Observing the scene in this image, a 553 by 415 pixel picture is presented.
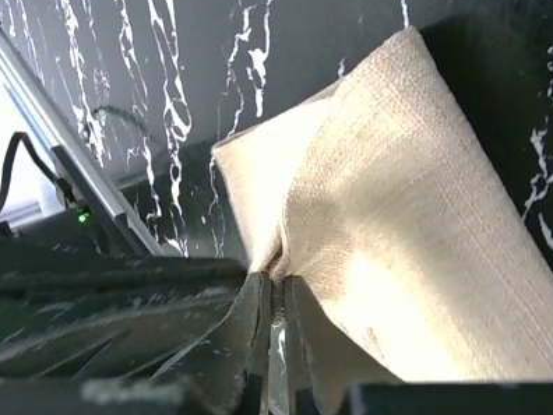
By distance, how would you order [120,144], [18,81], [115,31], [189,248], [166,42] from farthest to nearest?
[18,81]
[120,144]
[189,248]
[115,31]
[166,42]

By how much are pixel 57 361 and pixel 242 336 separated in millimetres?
62

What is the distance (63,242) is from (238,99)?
0.304 m

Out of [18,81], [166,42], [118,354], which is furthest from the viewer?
[18,81]

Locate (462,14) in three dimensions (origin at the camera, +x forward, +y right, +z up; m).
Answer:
(0.117, 0.040, 0.042)

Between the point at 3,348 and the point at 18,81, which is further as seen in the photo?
the point at 18,81

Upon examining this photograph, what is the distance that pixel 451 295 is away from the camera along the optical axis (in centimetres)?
13.0

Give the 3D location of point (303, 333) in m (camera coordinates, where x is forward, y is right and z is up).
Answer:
(0.098, 0.005, -0.022)

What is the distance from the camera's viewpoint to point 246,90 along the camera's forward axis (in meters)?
0.204

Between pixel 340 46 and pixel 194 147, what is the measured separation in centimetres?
12.6

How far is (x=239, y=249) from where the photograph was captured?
26.6cm

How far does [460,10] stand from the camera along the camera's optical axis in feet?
0.385

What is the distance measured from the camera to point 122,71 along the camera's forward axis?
308 mm

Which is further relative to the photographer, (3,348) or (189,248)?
(189,248)

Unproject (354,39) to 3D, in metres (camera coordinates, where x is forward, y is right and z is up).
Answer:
(0.147, 0.021, 0.045)

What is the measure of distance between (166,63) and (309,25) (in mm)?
112

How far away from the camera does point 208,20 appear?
0.207 m

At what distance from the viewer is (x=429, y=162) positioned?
0.126 meters

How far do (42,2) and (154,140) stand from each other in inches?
6.67

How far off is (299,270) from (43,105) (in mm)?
470

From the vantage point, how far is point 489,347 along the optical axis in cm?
12.8

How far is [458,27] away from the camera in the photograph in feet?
0.391

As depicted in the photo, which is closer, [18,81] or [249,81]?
[249,81]
